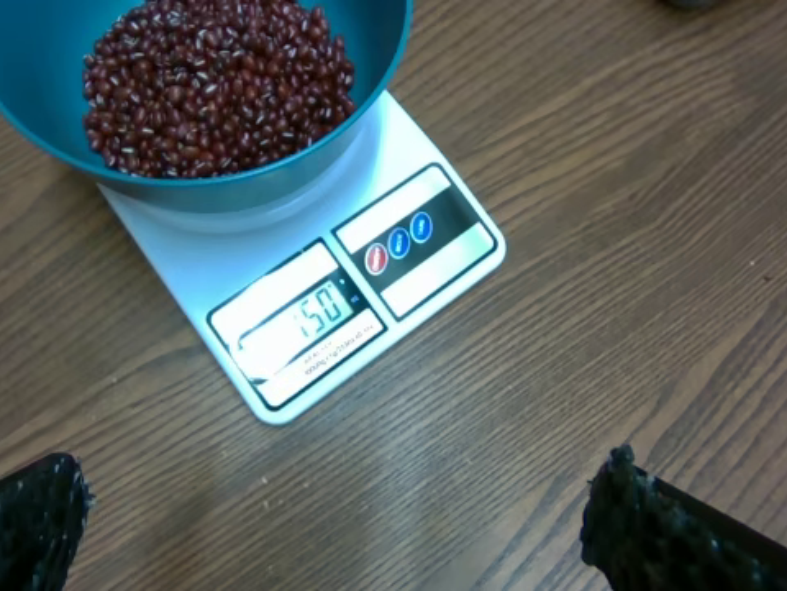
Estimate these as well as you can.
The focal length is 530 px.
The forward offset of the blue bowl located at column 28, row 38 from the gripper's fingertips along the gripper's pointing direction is 0.172m.
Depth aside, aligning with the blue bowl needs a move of 0.131m to the left and 0.072m up.
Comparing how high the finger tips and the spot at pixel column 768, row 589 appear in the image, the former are higher.
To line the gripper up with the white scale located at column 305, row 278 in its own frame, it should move 0.019m to the left and 0.032m down.
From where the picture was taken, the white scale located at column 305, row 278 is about 0.256m away.
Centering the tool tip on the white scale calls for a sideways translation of 0.019m to the left.
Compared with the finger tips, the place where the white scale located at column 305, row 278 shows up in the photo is higher.
